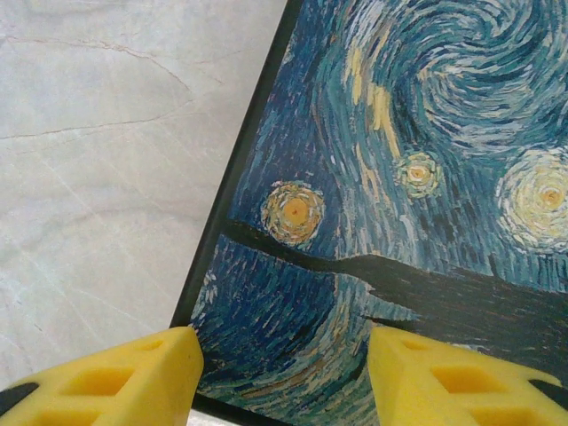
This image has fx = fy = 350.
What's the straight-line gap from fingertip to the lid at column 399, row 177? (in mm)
About 57mm.

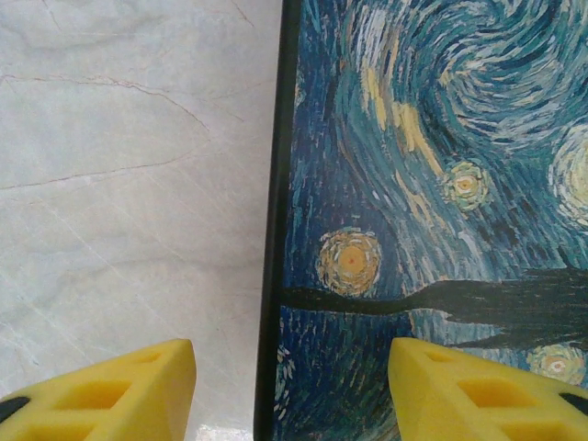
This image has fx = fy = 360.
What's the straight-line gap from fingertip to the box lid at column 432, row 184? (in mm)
About 57mm.

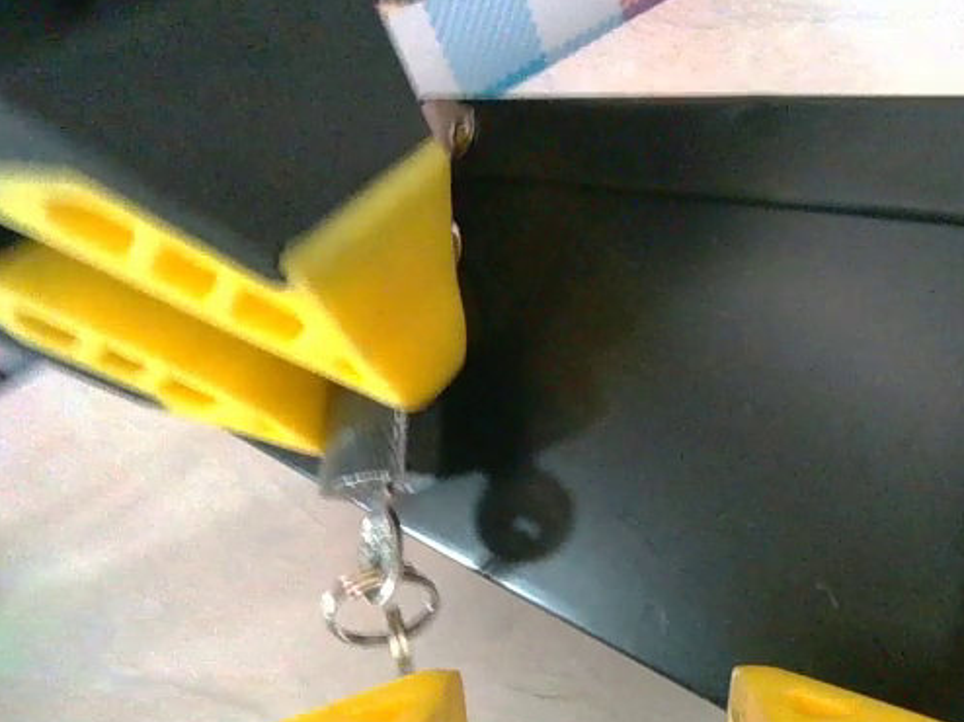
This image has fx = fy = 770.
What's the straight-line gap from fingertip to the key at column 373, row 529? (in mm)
About 58mm.

